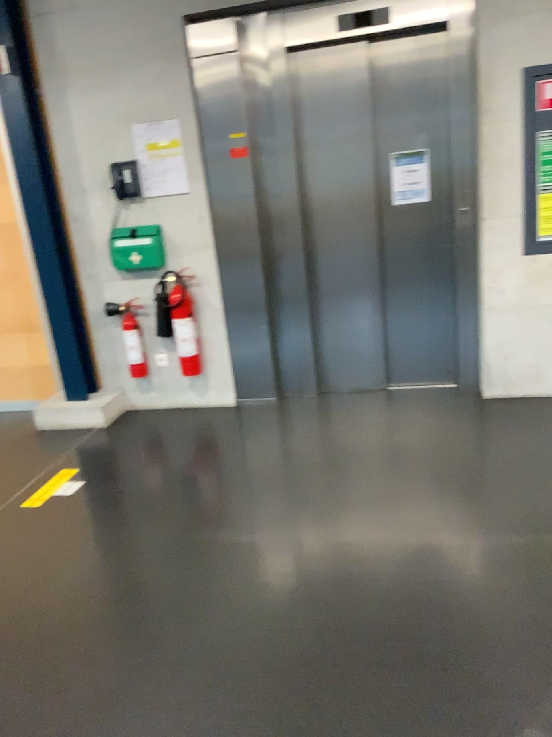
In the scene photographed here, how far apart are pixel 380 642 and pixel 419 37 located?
10.3ft

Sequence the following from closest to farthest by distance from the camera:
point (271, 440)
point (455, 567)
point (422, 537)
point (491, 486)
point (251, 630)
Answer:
point (251, 630)
point (455, 567)
point (422, 537)
point (491, 486)
point (271, 440)

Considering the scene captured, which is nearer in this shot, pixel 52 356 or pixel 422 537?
pixel 422 537

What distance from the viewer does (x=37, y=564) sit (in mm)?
2626

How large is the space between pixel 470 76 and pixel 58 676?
3473 millimetres

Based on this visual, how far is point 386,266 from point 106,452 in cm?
203

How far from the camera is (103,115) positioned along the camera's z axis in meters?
3.84

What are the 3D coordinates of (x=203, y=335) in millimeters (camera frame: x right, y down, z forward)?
(-469, -210, 4130)

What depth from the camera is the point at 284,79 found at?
12.2 feet

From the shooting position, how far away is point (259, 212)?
3.85 m

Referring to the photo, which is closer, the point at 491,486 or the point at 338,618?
the point at 338,618

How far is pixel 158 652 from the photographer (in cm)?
205

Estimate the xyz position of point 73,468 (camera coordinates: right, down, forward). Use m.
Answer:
(-1.10, 0.54, 3.49)

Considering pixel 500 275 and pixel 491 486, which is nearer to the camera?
pixel 491 486

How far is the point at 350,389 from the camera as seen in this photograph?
4.30m

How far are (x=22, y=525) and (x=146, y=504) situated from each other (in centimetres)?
56

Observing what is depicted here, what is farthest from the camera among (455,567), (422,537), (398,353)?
(398,353)

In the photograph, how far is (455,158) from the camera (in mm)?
3738

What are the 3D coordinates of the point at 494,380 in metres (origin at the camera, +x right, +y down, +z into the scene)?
(1.33, 0.08, 3.90)

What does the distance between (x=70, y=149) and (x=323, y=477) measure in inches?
100

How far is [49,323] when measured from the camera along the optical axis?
4.19 meters

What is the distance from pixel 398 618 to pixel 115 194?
118 inches

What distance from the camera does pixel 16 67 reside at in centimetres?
388
